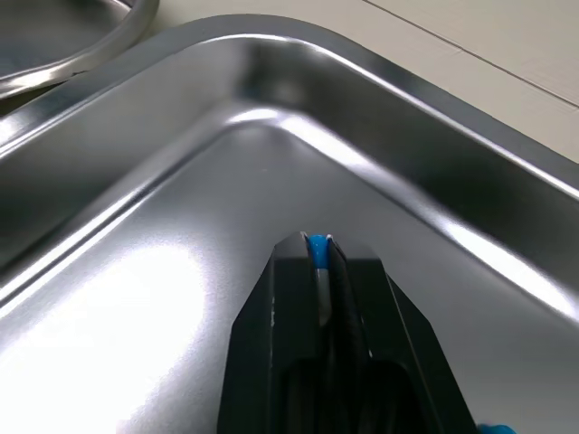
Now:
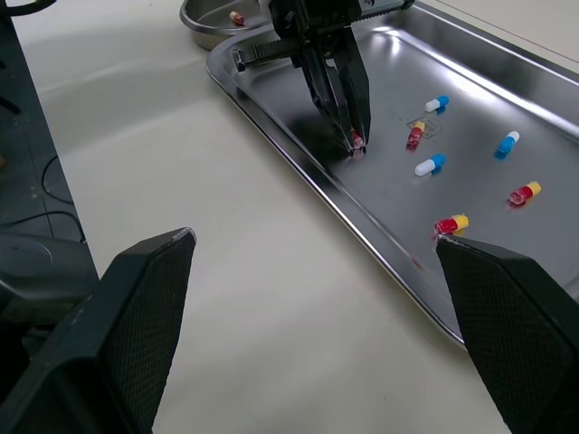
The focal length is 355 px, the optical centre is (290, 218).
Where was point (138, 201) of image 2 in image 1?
out of view
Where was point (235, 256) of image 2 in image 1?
out of view
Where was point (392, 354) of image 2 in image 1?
out of view
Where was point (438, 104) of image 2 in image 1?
out of view
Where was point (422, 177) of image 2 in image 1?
out of view
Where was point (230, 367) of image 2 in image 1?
out of view
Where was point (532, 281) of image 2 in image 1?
on the gripper
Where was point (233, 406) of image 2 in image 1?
out of view
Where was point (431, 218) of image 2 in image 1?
out of view
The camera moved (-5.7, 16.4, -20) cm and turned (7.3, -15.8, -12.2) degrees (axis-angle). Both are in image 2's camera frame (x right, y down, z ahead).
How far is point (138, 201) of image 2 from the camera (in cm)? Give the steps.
Same point in image 1: out of view, so can't triangulate
Depth ≈ 21.8 cm
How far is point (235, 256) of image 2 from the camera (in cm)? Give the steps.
Same point in image 1: out of view, so can't triangulate
Depth ≈ 19.1 cm
